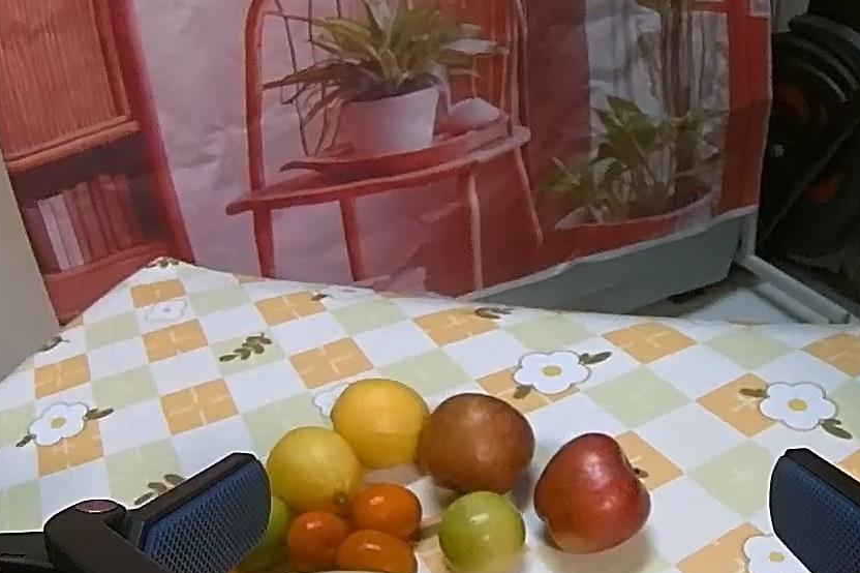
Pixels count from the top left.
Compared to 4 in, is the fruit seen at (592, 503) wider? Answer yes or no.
No.

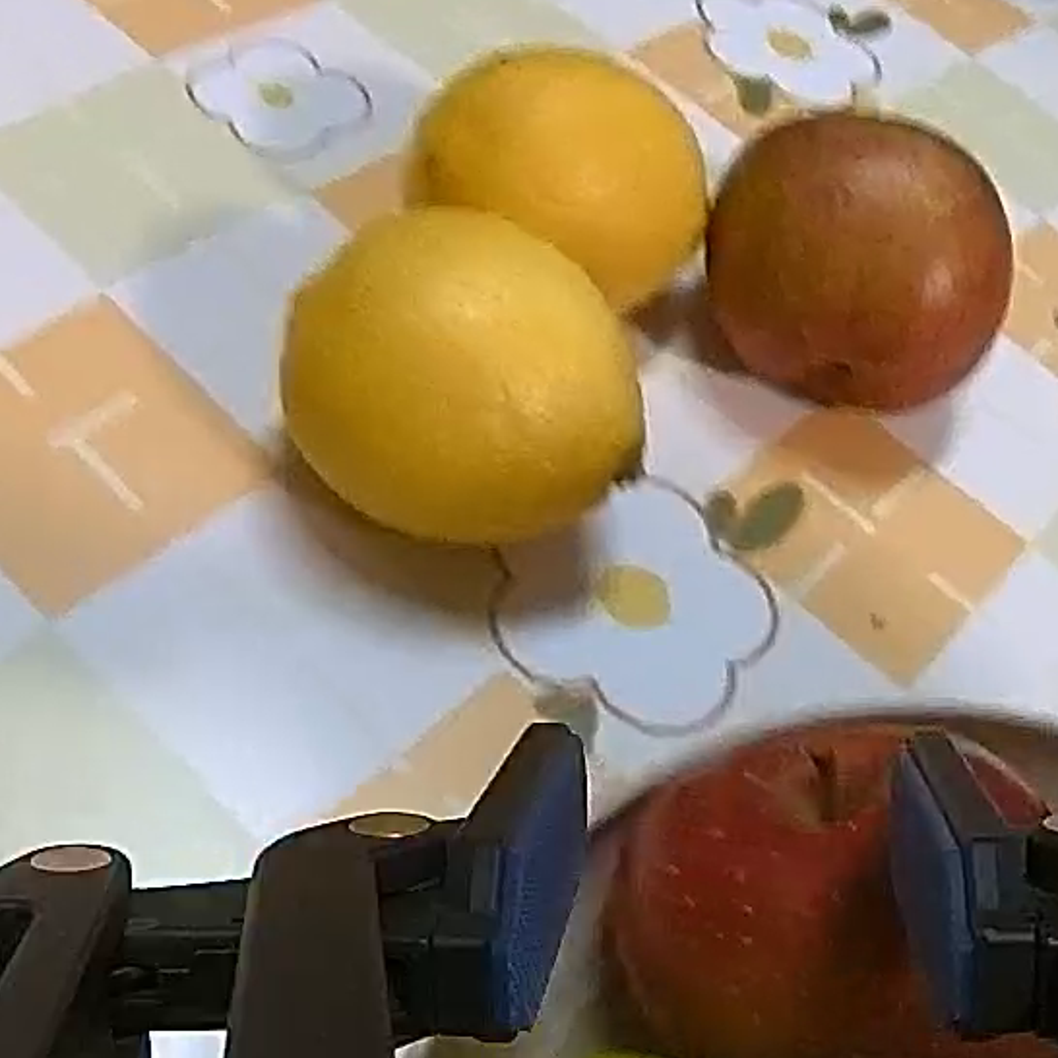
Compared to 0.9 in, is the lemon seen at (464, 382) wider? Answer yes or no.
Yes.

